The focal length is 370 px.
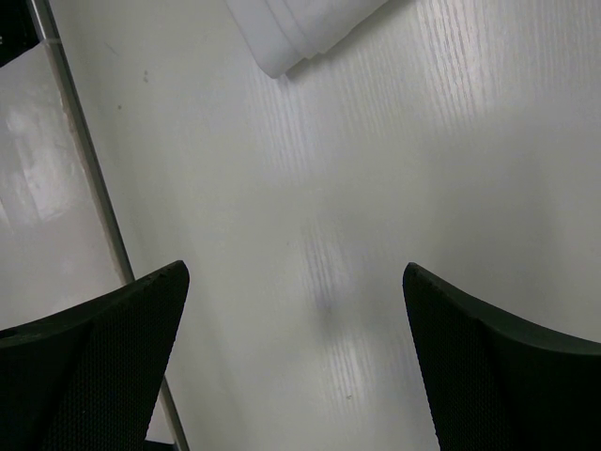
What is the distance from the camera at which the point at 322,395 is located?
11.90 inches

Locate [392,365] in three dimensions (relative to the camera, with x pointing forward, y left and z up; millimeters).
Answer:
(272, -61, -105)

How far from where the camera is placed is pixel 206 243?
12.32 inches

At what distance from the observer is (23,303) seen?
433 mm

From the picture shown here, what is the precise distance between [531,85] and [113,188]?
0.338m

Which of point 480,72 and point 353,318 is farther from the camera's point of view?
point 353,318

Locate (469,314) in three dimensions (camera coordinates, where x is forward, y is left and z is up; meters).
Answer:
(0.091, -0.040, -0.023)

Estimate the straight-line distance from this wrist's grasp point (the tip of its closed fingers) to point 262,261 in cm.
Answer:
14.9

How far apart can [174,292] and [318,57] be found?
7.10 inches

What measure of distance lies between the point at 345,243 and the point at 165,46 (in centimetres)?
20.6

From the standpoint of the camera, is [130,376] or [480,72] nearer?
[130,376]

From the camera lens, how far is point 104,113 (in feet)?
1.063

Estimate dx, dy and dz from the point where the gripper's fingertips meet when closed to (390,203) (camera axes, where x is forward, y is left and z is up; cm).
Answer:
(9.6, -6.0, 3.2)

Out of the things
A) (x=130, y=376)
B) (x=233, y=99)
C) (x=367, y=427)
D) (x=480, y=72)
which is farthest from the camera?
(x=367, y=427)

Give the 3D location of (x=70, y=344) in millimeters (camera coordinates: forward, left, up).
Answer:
(76, 50, -25)

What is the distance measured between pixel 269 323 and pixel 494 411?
0.246 metres

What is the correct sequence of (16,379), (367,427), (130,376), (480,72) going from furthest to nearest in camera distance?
(367,427) → (480,72) → (130,376) → (16,379)

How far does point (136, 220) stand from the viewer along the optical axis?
1.111 feet

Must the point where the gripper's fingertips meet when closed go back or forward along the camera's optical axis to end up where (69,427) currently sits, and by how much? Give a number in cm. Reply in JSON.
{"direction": "back", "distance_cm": 7.2}

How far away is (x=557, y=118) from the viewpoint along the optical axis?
0.654ft

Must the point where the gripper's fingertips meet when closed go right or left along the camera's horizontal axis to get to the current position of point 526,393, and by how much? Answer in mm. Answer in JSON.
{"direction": "right", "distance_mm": 44}

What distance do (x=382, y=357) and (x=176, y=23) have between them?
295mm

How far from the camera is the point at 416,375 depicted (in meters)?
0.266

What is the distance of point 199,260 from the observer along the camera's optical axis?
1.050ft

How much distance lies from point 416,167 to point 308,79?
9.3cm

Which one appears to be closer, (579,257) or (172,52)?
(579,257)

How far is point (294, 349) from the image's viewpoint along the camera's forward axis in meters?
0.303
